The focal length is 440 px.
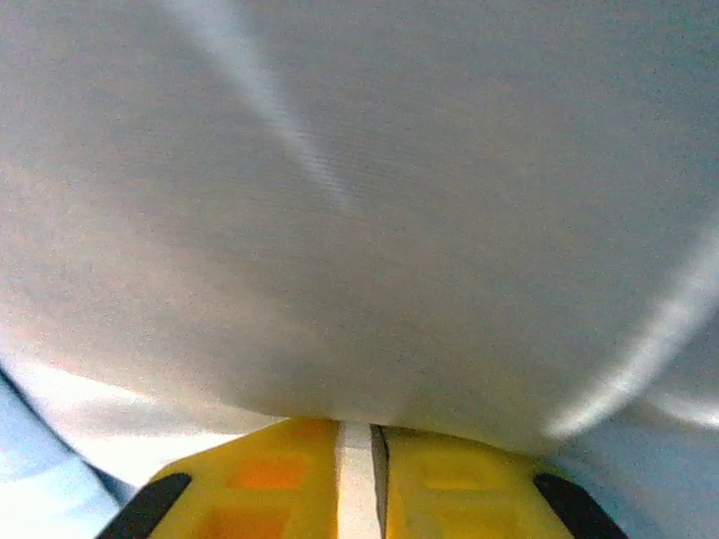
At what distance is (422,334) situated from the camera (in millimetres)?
68

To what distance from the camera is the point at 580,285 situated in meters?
0.057

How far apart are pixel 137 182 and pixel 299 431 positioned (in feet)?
0.167

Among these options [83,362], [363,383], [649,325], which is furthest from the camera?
[83,362]

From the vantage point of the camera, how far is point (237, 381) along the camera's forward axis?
8.9cm

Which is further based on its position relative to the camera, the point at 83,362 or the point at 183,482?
the point at 83,362

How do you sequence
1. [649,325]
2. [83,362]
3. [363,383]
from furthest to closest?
[83,362], [363,383], [649,325]

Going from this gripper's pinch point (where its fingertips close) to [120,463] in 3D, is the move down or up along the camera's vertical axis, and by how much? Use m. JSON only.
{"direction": "down", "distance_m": 0.027}

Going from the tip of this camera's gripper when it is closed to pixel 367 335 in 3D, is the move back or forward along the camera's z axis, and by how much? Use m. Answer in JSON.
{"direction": "back", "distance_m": 0.024}

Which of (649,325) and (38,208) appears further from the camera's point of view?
(38,208)

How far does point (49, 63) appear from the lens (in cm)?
6.5

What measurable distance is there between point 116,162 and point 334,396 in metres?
0.056

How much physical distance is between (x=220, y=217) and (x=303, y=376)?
0.032 meters

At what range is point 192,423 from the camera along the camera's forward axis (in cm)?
10.5

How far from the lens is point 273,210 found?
0.066 m

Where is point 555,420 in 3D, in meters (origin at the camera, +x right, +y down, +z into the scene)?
(0.033, 0.025, 0.072)

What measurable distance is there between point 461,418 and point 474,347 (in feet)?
0.059

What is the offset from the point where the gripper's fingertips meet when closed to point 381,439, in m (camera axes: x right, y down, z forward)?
(0.003, 0.000, -0.007)

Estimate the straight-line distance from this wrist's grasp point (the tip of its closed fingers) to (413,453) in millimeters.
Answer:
25

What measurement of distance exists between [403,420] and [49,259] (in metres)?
0.077

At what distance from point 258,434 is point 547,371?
4.9 cm

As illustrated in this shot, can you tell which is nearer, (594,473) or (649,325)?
(649,325)

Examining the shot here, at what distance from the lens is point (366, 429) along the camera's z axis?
8.4 cm

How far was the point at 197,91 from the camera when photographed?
0.201 feet

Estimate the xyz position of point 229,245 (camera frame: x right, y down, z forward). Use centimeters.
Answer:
(-2.2, -0.4, 7.6)

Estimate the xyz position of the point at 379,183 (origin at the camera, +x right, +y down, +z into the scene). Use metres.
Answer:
(0.003, -0.011, 0.058)

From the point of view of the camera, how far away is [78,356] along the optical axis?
100 mm
